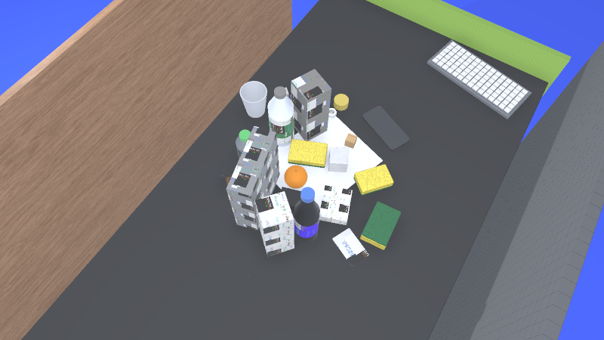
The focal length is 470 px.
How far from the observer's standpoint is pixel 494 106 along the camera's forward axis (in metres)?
1.37

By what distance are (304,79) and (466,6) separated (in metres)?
1.73

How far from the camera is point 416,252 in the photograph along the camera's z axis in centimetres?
116.7

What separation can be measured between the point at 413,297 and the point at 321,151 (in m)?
0.45

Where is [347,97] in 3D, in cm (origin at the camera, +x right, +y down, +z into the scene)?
(13.4, -21.2, 136.4)

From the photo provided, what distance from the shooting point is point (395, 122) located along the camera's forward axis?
4.406 feet

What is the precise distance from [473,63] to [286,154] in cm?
66.2

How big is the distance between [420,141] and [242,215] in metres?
0.55

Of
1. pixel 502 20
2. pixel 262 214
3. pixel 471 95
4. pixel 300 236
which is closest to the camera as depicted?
pixel 262 214

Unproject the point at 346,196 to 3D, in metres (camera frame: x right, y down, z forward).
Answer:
(0.117, 0.070, 1.207)

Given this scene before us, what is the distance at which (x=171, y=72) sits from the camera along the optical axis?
1.38 meters

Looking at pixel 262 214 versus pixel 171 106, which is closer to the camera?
pixel 262 214

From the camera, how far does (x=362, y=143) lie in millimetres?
1317

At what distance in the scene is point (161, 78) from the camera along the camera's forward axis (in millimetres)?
1345

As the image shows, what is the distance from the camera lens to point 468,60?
4.750 ft

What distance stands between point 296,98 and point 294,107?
49 mm

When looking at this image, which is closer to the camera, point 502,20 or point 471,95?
point 471,95

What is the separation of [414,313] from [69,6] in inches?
91.69

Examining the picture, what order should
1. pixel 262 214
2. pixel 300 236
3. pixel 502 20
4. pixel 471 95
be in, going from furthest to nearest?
pixel 502 20
pixel 471 95
pixel 300 236
pixel 262 214

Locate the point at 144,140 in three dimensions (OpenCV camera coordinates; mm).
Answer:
(-477, -90, 1425)

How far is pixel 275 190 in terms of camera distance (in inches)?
49.04

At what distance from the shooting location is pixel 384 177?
1.24m
